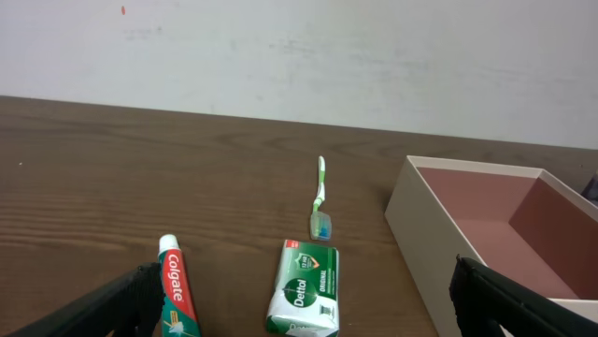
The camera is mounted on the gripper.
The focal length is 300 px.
### What's the spacing between the jaw tips and the toothbrush at (320, 197)? Spell it out.
Twelve inches

### Lining up with the toothpaste at (175, 295) — what's the left/right and up/down move for the gripper? Spell it out.
Left four inches, then down five inches

### How far forward is the toothpaste at (175, 295), measured from the fingertips along where the gripper points? Spell it out.
Four inches

